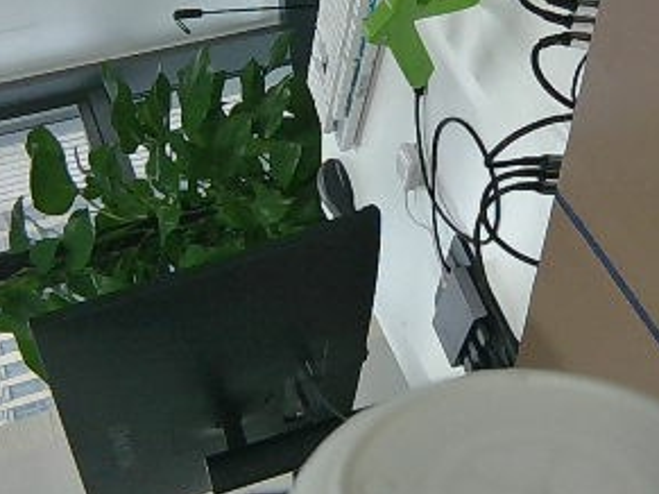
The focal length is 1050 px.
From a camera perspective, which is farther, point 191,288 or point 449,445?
point 191,288

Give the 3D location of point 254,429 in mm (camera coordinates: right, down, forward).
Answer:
(-79, 196, 1173)

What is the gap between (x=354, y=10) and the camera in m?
1.217

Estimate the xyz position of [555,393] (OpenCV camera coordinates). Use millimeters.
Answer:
(30, 19, 138)

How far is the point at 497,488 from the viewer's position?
0.121 meters

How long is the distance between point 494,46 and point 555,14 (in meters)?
0.228

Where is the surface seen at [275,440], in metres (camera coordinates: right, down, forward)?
(-0.055, 0.201, 1.129)

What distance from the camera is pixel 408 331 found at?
145.0 centimetres

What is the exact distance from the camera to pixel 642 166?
0.630 m

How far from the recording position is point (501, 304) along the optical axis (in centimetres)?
108.0

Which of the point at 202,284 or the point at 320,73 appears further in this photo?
the point at 320,73

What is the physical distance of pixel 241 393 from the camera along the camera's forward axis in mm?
1101

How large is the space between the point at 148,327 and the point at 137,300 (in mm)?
44

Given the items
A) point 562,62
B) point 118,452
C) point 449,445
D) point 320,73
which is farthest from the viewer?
point 320,73

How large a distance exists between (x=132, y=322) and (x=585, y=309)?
15.57 inches

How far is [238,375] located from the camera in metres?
1.071

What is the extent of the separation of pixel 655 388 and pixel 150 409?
1.757ft

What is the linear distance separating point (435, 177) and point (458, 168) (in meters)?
0.073

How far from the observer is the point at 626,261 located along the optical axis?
2.242 ft

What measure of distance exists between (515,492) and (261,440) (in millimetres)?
1031

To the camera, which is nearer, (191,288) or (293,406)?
(191,288)

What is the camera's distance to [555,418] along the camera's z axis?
0.133 metres

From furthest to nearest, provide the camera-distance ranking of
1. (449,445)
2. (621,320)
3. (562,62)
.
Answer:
1. (562,62)
2. (621,320)
3. (449,445)
